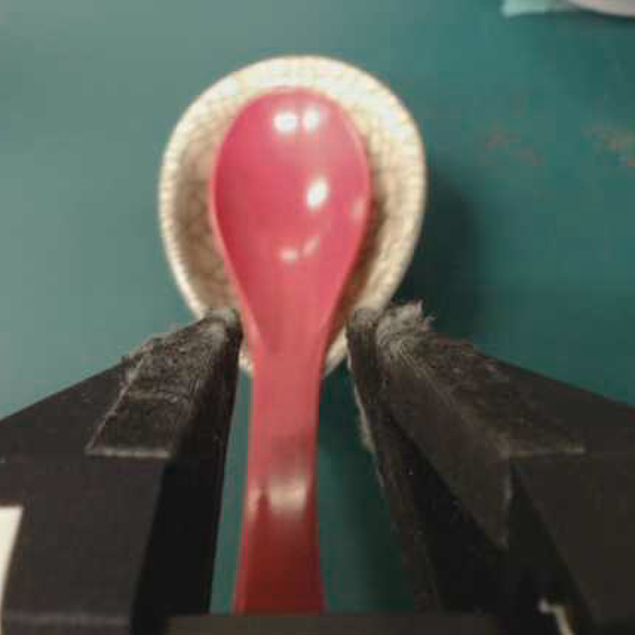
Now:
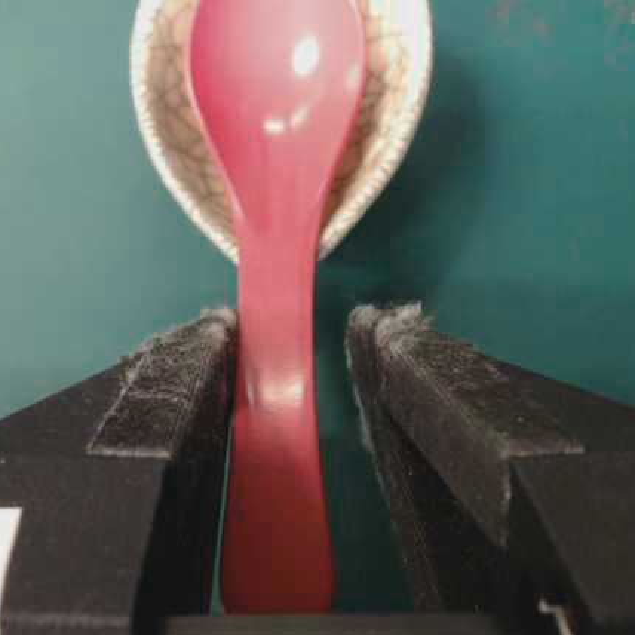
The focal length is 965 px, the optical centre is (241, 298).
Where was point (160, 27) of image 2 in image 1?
[185, 167]
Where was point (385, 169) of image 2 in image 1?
[384, 292]
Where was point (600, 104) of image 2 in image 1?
[583, 225]
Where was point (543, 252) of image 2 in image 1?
[533, 361]
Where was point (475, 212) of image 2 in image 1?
[470, 325]
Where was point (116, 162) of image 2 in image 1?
[147, 283]
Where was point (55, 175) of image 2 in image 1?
[93, 296]
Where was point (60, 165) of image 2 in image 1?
[97, 286]
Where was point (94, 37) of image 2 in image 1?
[128, 171]
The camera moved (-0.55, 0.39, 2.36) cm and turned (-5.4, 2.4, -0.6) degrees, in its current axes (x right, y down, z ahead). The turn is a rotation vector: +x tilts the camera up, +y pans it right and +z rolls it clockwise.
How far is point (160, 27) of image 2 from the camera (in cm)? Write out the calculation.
Match in image 1: (185, 167)
Lens distortion: small
Corrected for the turn = (185, 167) rotated by (5.4, -2.4, 0.6) degrees = (145, 71)
Disparity in y = 71 - 27 = 44 px
Pixels from centre = 71 - 298 = -227 px
Depth = (focal length * move down - pixels from centre * move ahead) / disparity = (965 * 0.39 - (-227) * 2.36) / 44 = (376.35 - (-535.72)) / 44 = 912.07 / 44 = 20.7 cm
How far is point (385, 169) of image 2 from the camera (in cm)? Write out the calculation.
Match in image 1: (384, 292)
Lens distortion: small
Corrected for the turn = (384, 292) rotated by (5.4, -2.4, 0.6) degrees = (344, 202)
Disparity in x = 344 - 385 = -41 px
Pixels from centre = 344 - 241 = 103 px
Depth = (focal length * move right - pixels from centre * move ahead) / disparity = (965 * (-0.55) - 103 * 2.36) / (-41) = (-530.75 - 243.08) / (-41) = -773.83 / (-41) = 18.9 cm
